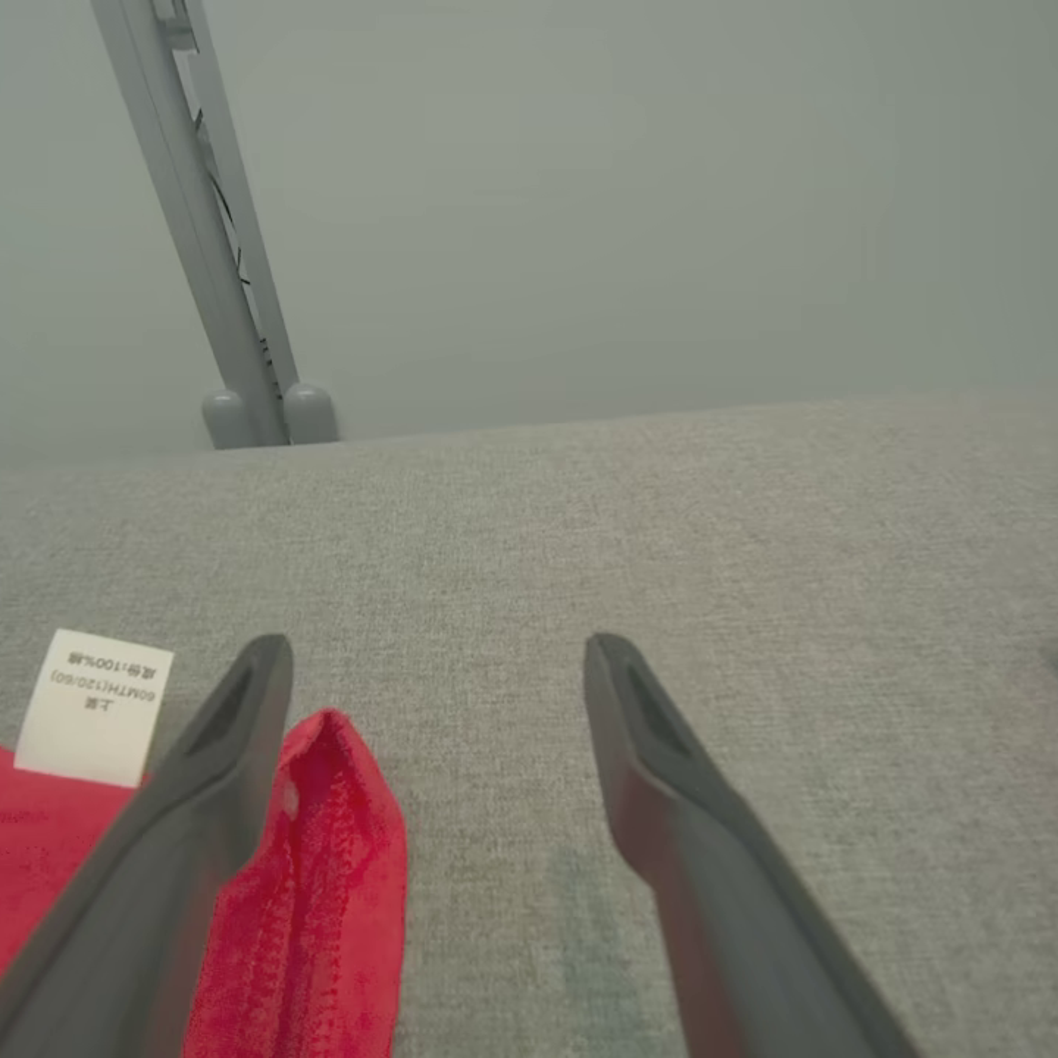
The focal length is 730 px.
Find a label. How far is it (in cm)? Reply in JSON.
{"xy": [94, 703], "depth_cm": 15.3}
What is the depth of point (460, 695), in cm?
17.6
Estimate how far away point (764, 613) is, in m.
0.187
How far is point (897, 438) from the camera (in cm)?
25.2
